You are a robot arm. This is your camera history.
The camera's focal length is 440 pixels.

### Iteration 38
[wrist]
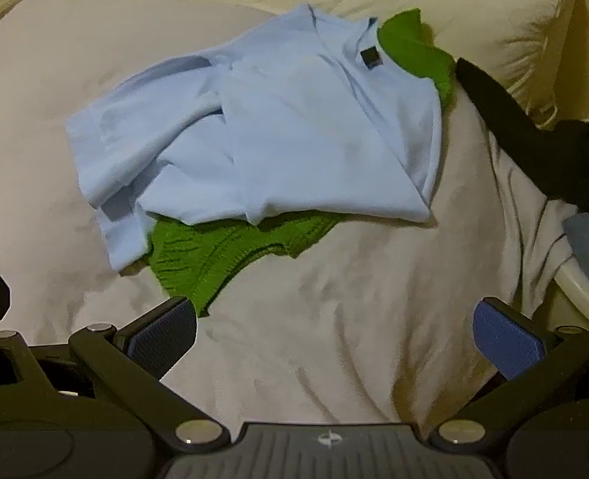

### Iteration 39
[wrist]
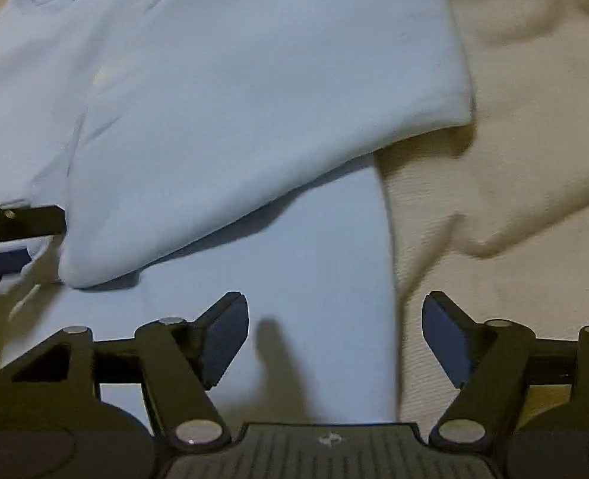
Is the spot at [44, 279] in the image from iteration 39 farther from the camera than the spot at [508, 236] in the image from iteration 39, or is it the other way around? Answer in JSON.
{"answer": "spot at [44, 279] in the image from iteration 39"}

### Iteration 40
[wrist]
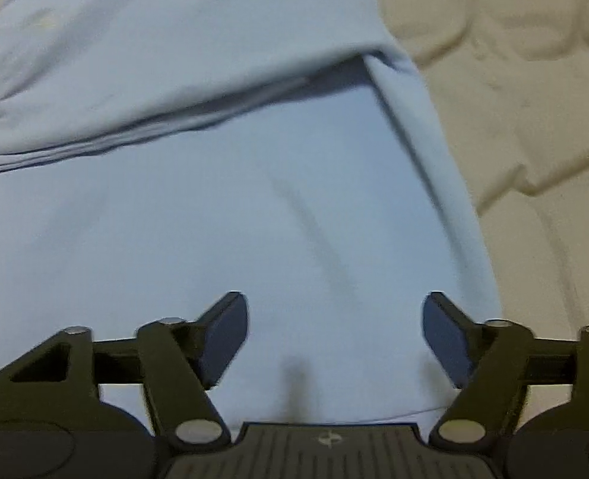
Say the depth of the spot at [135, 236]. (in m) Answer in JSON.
{"answer_m": 0.269}
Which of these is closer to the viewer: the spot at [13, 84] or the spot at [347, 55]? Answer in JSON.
{"answer": "spot at [347, 55]"}
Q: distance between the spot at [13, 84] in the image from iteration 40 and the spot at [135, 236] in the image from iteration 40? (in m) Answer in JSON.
{"answer_m": 0.230}
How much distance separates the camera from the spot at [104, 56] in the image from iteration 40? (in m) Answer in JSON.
{"answer_m": 0.330}

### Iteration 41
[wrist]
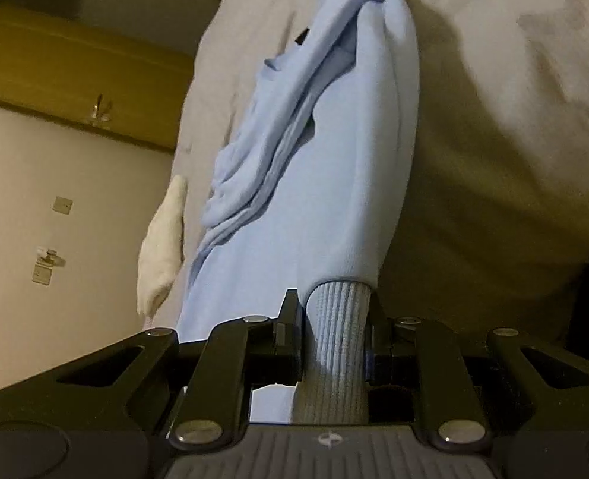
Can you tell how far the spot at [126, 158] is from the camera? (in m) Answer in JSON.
{"answer_m": 2.332}
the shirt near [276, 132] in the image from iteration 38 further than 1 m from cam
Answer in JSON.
{"answer": false}
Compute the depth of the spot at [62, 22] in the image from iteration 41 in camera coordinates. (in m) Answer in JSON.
{"answer_m": 2.300}

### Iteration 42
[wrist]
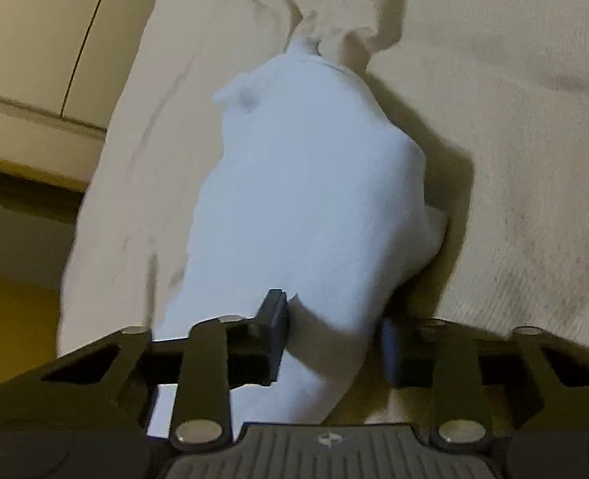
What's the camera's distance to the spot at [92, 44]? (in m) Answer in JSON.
{"answer_m": 1.822}
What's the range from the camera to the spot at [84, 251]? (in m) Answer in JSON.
{"answer_m": 1.020}
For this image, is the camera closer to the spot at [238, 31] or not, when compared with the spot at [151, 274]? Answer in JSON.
{"answer": true}

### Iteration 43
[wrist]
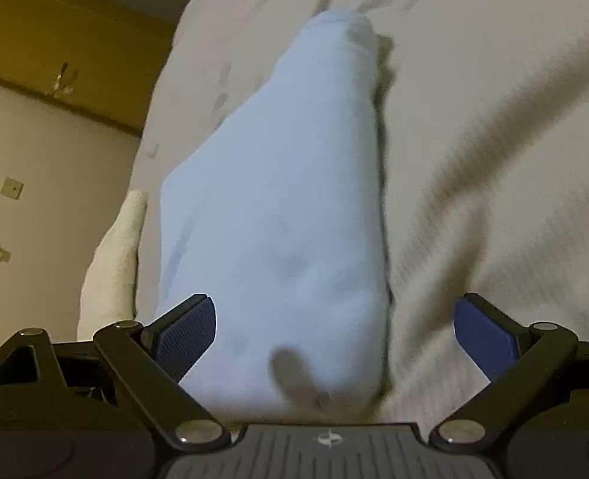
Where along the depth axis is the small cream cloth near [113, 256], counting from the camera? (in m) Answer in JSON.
{"answer_m": 0.812}
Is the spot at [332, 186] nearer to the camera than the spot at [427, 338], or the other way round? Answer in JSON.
{"answer": "spot at [427, 338]"}
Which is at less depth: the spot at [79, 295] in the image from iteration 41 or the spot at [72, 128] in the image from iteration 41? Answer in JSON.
{"answer": "spot at [79, 295] in the image from iteration 41"}
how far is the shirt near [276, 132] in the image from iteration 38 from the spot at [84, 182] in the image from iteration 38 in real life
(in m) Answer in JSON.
{"answer_m": 0.273}
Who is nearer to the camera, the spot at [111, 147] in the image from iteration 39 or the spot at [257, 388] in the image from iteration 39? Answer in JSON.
{"answer": "spot at [257, 388] in the image from iteration 39"}
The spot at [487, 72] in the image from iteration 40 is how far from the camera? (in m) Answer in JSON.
{"answer_m": 0.275}
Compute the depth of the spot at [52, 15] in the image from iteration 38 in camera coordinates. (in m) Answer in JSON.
{"answer_m": 0.891}
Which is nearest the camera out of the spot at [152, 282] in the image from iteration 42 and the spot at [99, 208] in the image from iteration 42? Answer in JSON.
{"answer": "spot at [152, 282] in the image from iteration 42"}
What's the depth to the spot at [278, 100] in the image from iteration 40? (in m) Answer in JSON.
{"answer_m": 0.291}
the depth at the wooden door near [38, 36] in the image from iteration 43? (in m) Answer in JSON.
{"answer_m": 1.773}
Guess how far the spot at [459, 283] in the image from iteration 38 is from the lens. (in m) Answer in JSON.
{"answer_m": 0.482}
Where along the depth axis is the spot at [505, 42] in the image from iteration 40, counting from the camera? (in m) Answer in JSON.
{"answer_m": 0.275}
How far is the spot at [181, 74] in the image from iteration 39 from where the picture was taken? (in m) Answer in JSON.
{"answer_m": 0.216}
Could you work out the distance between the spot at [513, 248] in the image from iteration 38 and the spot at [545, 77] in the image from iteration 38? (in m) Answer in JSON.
{"answer_m": 0.350}
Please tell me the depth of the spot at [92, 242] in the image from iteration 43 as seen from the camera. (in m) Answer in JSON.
{"answer_m": 1.798}
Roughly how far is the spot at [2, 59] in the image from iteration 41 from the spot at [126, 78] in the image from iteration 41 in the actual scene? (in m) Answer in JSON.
{"answer_m": 0.795}
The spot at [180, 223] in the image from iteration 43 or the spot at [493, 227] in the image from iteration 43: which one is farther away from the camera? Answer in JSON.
{"answer": "spot at [180, 223] in the image from iteration 43"}
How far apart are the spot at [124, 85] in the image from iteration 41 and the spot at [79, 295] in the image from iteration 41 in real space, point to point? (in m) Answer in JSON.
{"answer_m": 1.225}
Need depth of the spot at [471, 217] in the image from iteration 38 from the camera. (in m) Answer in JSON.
{"answer_m": 0.507}
